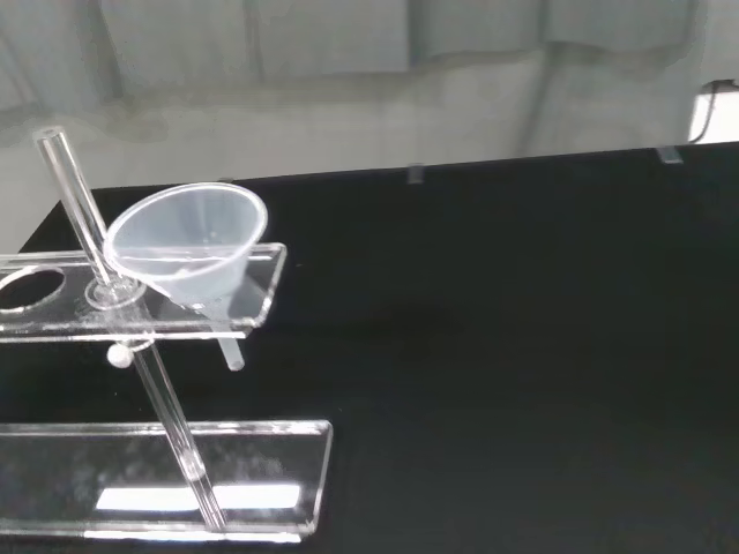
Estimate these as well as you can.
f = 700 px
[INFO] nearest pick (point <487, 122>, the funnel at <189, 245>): The funnel at <189, 245>.
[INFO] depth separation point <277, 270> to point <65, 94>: 72.1 centimetres.
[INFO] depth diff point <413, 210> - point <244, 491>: 28.1 centimetres.
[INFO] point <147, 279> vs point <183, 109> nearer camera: Point <147, 279>.
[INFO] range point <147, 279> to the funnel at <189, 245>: 6.5 centimetres.
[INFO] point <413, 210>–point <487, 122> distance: 50.7 centimetres.
